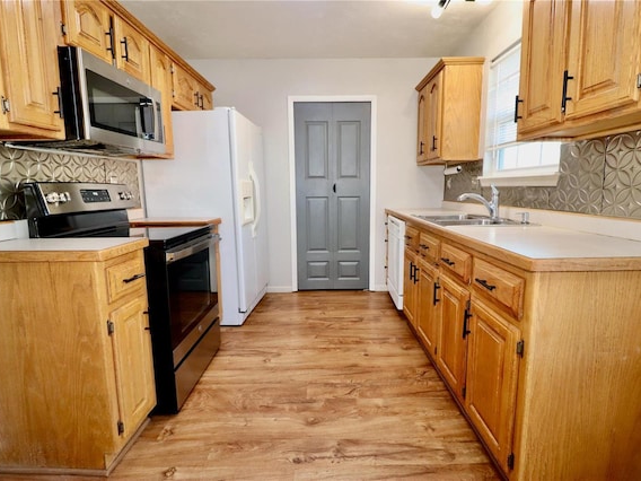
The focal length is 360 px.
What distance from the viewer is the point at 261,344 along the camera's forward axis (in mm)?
2701

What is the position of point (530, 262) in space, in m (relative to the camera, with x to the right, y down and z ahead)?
(0.66, 0.07, 1.12)

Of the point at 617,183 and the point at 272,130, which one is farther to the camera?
the point at 272,130

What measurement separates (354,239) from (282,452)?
2651 mm

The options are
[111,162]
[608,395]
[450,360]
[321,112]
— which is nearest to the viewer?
[608,395]

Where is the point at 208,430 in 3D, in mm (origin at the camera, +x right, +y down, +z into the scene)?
(-549, 931, 1762)

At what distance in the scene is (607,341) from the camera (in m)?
1.15

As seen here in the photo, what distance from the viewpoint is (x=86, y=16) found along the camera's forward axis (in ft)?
5.93

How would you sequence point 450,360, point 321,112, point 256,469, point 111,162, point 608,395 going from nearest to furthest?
point 608,395
point 256,469
point 450,360
point 111,162
point 321,112

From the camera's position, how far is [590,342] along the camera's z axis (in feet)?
3.81

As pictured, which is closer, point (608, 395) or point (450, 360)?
point (608, 395)

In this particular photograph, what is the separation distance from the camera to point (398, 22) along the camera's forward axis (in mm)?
2896

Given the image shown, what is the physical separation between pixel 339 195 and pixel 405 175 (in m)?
0.76

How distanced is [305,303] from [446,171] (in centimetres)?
200

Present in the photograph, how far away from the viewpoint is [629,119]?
4.34 ft

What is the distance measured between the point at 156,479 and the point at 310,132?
324 cm

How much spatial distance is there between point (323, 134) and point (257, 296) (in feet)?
6.00

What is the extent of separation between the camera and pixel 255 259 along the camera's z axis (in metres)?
3.41

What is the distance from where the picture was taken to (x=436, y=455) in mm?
1569

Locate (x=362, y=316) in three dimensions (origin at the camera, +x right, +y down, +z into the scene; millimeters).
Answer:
(388, 694, 3256)

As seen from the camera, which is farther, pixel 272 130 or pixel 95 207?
pixel 272 130

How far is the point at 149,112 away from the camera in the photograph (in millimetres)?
2291

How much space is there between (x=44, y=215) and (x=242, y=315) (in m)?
1.66
